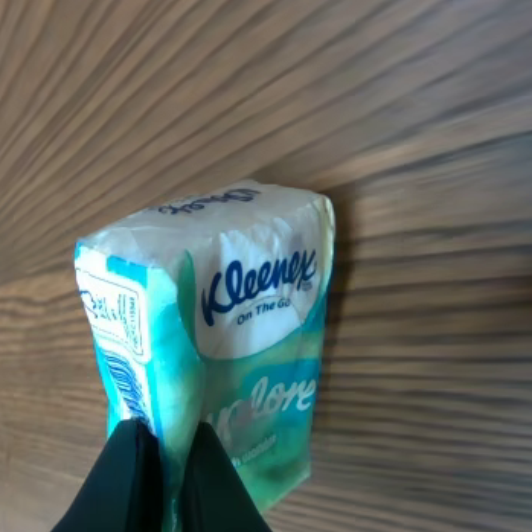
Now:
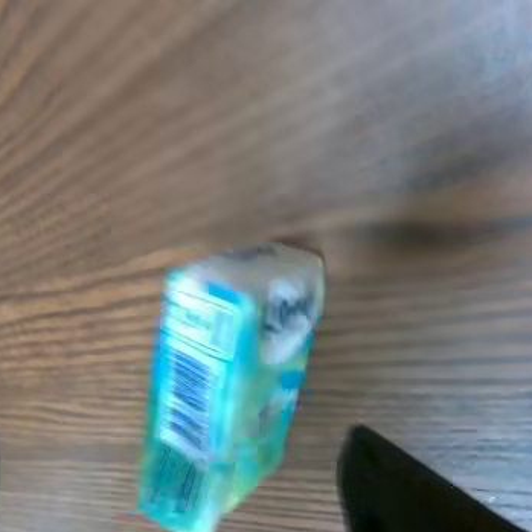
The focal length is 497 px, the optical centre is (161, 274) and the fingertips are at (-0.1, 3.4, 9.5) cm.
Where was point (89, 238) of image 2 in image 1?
[140, 186]
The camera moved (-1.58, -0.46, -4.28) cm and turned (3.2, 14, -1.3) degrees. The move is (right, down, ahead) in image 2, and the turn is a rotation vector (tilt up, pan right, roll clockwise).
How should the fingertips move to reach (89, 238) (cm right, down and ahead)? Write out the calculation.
Match in image 1: (140, 186)
Lens distortion: small
Without the rotation = (140, 186) rotated by (-3.2, -14, 1.3) degrees = (17, 210)
Parallax in x = 17 − 89 = -72 px
Pixels from centre = 17 − 161 = -144 px
Depth = (focal length × move right − pixels from centre × move ahead) / parallax = (497 × (-1.58) − (-144) × (-4.28)) / (-72) = (-785.26 − 616.32) / (-72) = -1401.58 / (-72) = 19.5 cm
Right of the camera = (x − centre x) × depth / focal length = (89 − 161) × 19.5 / 497 = -2.8 cm
Down from the camera = (y − centre y) × depth / focal length = (238 − 274) × 19.5 / 497 = -1.4 cm
From the fingertips = (right, down, depth) − fingertips = (-2.8, -1.4, 19.5) − (-0.1, 3.4, 9.5) = (-2.7, -4.8, 10.0) cm
Between the fingers? no
